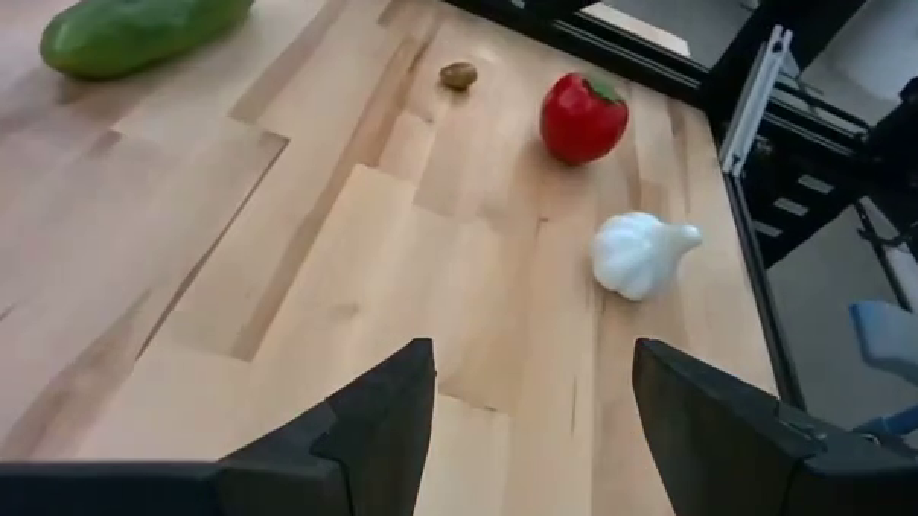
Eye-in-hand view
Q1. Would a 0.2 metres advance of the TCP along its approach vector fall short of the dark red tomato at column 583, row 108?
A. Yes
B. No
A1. A.

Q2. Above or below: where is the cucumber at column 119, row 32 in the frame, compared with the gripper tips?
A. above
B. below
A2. A.

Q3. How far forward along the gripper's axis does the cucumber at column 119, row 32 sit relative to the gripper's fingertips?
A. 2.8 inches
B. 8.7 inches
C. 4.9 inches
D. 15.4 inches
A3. B.

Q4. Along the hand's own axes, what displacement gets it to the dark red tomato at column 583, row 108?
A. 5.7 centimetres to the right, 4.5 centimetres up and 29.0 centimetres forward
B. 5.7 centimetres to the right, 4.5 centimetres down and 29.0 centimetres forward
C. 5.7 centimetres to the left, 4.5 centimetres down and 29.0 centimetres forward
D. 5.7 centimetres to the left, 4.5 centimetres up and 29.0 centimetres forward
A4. A.

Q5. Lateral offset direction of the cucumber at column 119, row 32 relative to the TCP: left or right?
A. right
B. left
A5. B.

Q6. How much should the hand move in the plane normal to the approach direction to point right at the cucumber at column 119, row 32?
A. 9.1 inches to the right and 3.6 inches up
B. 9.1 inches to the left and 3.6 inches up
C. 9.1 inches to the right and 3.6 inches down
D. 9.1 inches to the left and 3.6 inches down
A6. B.

